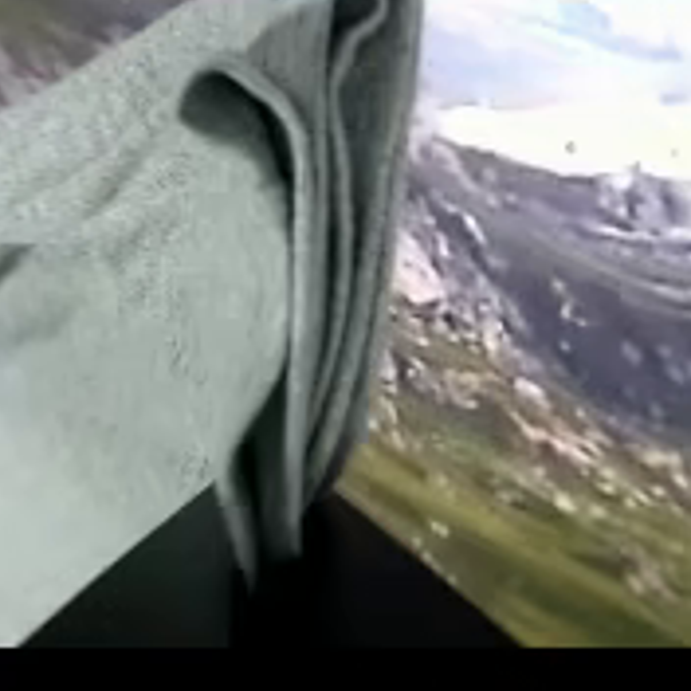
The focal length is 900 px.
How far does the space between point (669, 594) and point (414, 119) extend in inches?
5.32

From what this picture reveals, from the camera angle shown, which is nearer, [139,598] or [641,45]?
[139,598]

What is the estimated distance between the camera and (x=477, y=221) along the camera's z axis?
0.23m

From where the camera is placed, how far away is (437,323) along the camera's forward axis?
240mm

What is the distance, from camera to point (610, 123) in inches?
8.05

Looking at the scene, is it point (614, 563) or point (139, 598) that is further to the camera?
point (614, 563)

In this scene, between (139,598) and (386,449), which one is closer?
(139,598)

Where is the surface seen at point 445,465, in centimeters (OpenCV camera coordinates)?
(2.8, 3.3, 25.3)

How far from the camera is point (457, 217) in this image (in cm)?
22.7

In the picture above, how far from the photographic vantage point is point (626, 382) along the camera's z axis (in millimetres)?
224

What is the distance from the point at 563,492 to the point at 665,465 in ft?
0.09

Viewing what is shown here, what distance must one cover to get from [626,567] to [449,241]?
0.10m

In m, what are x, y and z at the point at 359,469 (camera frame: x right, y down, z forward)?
(0.004, 0.036, 0.266)

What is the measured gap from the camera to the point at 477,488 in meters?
0.25

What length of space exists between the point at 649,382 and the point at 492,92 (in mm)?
77

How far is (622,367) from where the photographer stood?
0.732ft

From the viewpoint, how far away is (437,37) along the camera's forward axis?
21.3 cm

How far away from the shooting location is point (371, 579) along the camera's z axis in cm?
13.8

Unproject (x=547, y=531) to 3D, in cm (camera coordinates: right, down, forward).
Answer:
(5.3, 5.0, 24.5)

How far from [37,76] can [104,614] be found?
208 millimetres

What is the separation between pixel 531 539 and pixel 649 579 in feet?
0.10
